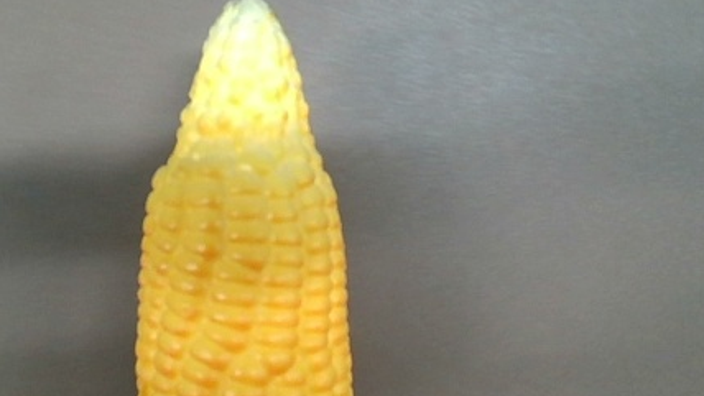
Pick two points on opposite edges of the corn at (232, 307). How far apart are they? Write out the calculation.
Real size ≈ 4.0 cm
Edges: (140, 307), (346, 307)
Size in the image = 346 - 140 = 206 px
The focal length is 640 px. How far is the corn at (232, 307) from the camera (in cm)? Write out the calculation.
Distance from the camera = focal length * real size / size in the image = 640 * 4.0 / 206 = 12.4 cm
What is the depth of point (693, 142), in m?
0.167
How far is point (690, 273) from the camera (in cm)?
17.3
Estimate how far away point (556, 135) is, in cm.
16.7
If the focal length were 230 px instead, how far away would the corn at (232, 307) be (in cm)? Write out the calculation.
Distance from the camera = focal length * real size / size in the image = 230 * 4.0 / 206 = 4.5 cm
